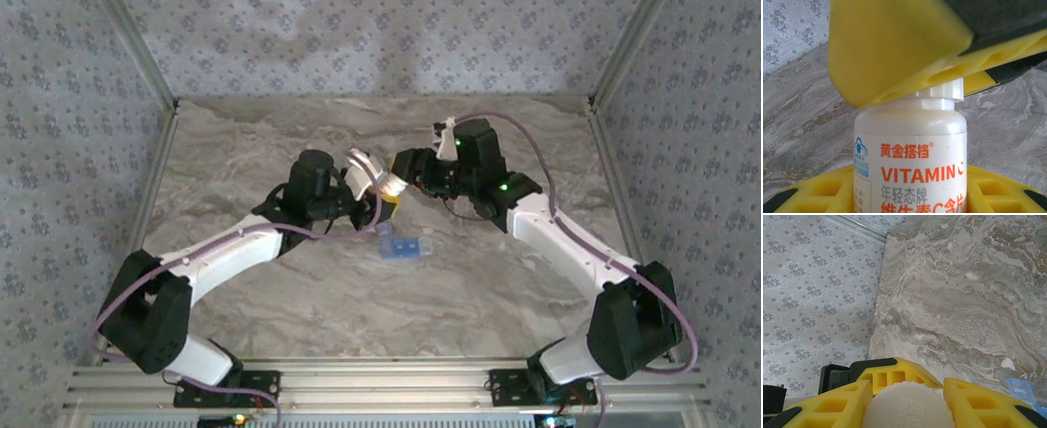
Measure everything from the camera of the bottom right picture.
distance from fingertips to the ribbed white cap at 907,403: 2.1 centimeters
